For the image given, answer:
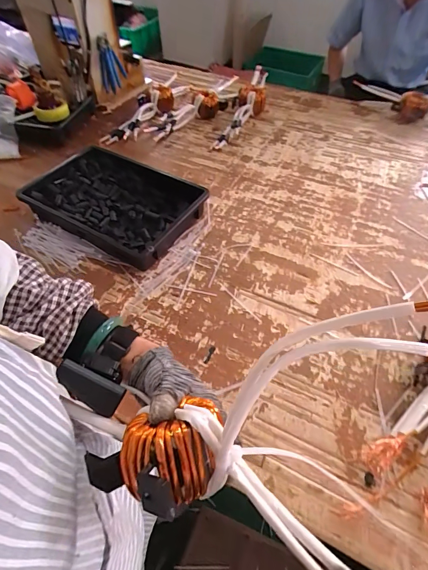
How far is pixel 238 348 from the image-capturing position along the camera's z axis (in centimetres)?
57.6

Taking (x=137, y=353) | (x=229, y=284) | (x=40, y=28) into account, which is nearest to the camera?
(x=137, y=353)

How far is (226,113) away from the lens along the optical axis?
3.696 feet

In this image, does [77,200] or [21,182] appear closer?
[77,200]

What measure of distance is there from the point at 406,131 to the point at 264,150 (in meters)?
0.434

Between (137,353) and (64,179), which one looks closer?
(137,353)

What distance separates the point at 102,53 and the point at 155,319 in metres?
1.010

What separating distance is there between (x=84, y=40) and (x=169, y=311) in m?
0.980

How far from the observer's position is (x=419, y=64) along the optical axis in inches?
45.23

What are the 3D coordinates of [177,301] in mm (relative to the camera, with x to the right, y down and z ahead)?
(-71, 32, 643)

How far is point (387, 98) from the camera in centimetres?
108.1

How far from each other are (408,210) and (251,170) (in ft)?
1.337

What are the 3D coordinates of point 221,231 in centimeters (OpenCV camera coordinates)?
(1.7, -12.3, 76.7)

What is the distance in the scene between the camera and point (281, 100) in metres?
1.183

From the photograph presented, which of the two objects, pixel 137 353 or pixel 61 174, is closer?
pixel 137 353

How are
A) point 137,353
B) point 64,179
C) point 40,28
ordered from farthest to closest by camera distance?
point 40,28, point 64,179, point 137,353

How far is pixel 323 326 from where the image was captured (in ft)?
0.690

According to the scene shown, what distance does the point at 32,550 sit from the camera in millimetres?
196

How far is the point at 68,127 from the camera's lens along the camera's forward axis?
1.032 m

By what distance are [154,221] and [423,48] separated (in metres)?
1.138

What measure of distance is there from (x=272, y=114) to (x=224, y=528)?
50.15 inches

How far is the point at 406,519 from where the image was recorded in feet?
1.394

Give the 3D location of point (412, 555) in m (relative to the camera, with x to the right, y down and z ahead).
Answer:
(0.240, 0.328, 0.403)
